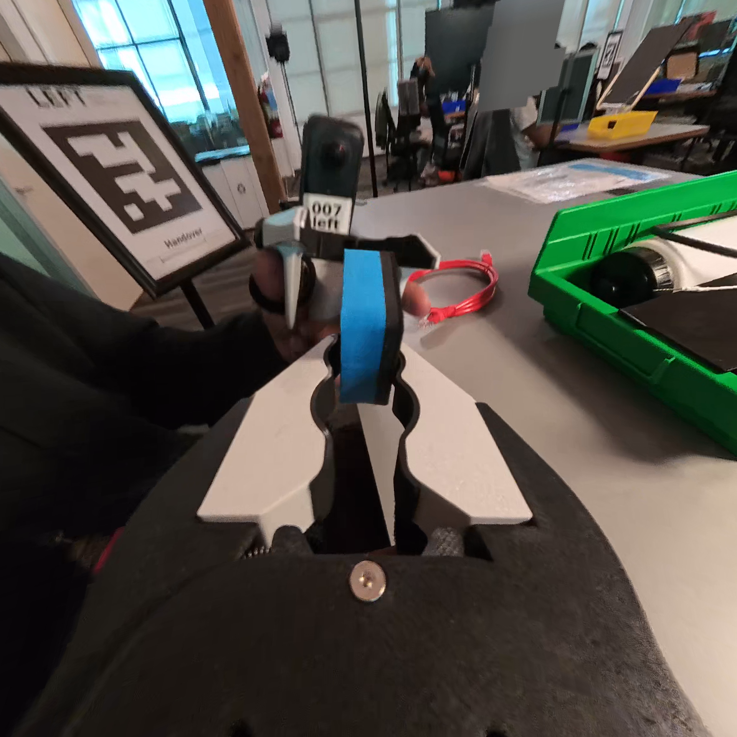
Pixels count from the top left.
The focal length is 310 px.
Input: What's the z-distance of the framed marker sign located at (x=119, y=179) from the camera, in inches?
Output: roughly 19 in
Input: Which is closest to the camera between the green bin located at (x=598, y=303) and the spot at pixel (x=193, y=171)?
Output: the green bin located at (x=598, y=303)
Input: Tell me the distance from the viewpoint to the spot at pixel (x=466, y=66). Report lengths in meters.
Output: roughly 4.37 m
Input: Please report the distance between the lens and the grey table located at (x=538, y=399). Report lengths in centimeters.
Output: roughly 25 cm
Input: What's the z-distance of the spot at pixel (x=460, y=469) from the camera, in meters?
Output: roughly 0.08 m
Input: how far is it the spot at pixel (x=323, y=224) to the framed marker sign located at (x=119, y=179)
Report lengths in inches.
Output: roughly 17 in
